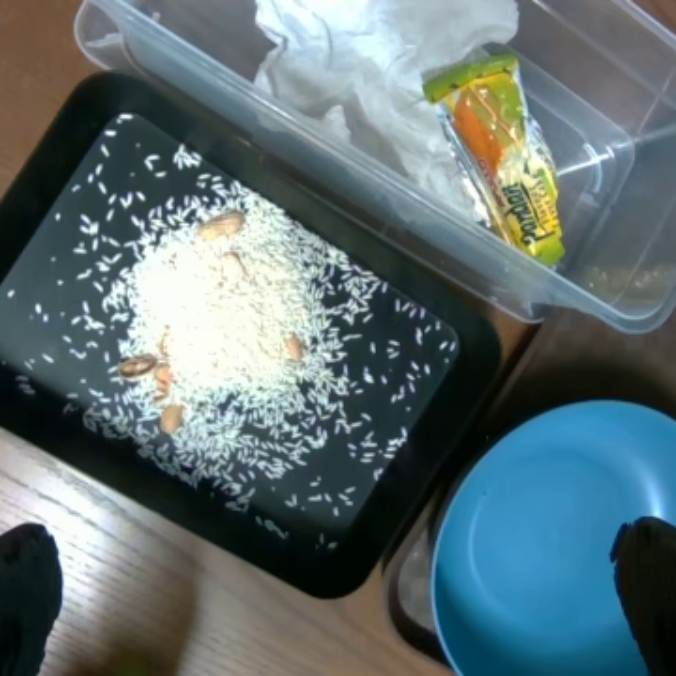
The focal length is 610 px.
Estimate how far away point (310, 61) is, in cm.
33.7
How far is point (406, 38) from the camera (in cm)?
32.4
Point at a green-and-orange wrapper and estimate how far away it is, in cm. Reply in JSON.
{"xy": [476, 94], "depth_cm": 32.9}
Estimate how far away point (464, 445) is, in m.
0.392
